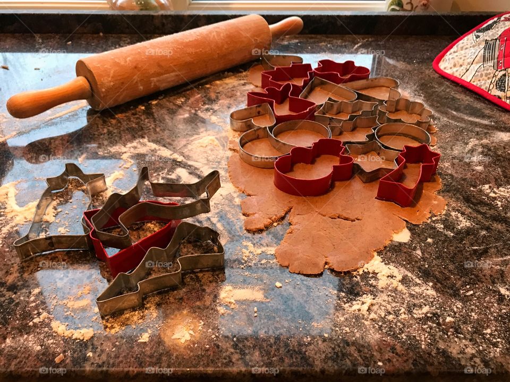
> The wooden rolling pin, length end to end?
Around 383 millimetres.
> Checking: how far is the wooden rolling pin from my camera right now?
Around 763 millimetres.
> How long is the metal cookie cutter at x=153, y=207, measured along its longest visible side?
Around 123 millimetres.
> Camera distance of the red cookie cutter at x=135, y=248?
Around 528 millimetres.
